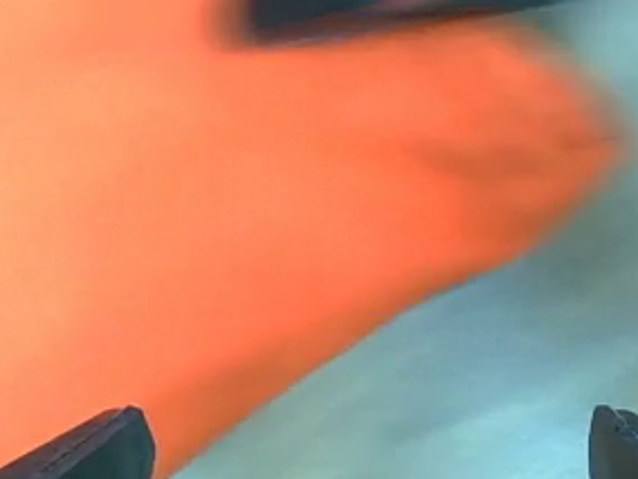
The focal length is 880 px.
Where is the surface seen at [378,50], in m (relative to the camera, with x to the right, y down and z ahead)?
(0.020, -0.060, 0.287)

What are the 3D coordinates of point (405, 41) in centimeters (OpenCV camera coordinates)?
(2.8, -6.3, 28.8)

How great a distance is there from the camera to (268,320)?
279 millimetres

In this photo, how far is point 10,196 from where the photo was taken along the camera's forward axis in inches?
10.98

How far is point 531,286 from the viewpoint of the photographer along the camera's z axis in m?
0.28

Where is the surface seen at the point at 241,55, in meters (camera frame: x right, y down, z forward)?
(-0.024, -0.057, 0.286)

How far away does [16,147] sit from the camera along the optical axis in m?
0.28

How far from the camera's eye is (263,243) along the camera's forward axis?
28.1 centimetres

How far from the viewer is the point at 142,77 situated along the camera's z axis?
28.4 centimetres

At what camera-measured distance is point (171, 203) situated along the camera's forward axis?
0.28 metres

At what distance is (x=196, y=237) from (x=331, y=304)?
47 millimetres

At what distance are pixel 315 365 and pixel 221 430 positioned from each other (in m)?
0.04

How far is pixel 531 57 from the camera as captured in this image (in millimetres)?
291

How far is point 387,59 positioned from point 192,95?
63mm

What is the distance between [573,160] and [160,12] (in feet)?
0.46

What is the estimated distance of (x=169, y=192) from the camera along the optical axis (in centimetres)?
28.1

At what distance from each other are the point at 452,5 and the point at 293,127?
97 millimetres
